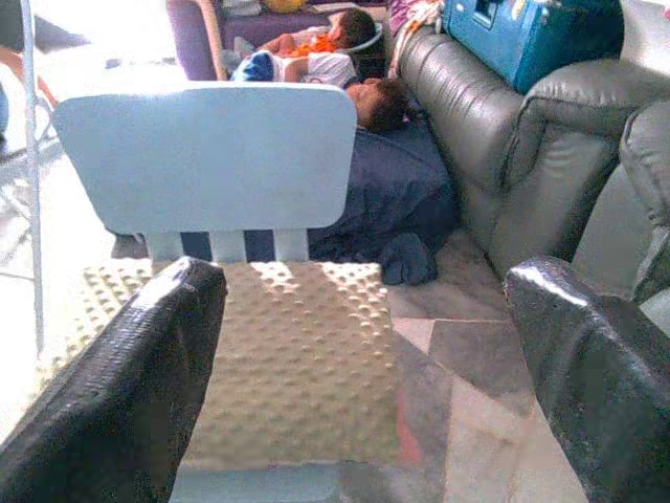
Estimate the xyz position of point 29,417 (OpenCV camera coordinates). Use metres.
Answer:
(-0.040, 0.021, 0.055)

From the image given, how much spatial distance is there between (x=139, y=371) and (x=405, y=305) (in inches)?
41.09

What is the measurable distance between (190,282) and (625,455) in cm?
8.0

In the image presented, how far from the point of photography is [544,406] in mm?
87

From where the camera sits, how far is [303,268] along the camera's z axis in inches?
23.52

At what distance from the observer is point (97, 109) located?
49.8 centimetres

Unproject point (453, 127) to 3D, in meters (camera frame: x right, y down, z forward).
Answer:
(0.299, -0.318, 1.079)

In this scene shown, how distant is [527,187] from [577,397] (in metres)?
0.908

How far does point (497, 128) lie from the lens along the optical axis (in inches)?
35.62

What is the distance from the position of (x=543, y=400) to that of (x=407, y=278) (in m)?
1.047

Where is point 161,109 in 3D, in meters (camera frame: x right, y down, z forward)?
(-0.211, -0.171, 0.503)

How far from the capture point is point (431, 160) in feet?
3.755

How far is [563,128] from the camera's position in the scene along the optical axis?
0.770m

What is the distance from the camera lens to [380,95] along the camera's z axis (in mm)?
1221

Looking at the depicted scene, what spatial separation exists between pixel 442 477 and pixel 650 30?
865 mm

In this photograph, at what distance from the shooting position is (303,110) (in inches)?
20.16

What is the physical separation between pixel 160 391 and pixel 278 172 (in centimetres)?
50.2

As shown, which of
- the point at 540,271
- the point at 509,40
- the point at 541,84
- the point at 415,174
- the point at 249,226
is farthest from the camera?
the point at 415,174

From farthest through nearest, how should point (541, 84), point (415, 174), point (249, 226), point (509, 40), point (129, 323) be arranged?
point (415, 174) → point (509, 40) → point (541, 84) → point (249, 226) → point (129, 323)

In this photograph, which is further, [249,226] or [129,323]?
[249,226]

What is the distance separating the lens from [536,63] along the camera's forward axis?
0.864 meters

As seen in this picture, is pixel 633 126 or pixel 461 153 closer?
pixel 633 126
